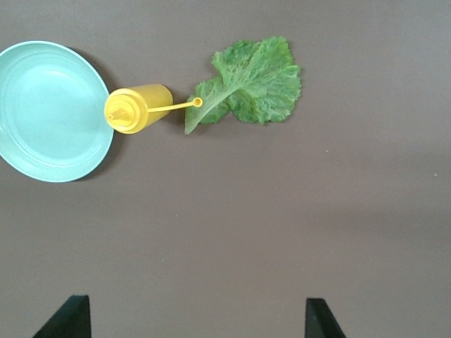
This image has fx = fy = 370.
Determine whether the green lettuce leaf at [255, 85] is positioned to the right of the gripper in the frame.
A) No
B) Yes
B
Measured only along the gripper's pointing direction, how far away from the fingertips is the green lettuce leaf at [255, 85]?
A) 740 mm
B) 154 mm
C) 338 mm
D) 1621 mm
C
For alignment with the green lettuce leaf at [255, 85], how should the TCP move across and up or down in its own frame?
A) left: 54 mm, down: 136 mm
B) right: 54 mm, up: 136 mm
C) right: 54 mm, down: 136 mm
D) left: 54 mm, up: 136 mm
B
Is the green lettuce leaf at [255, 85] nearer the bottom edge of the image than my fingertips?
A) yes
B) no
B
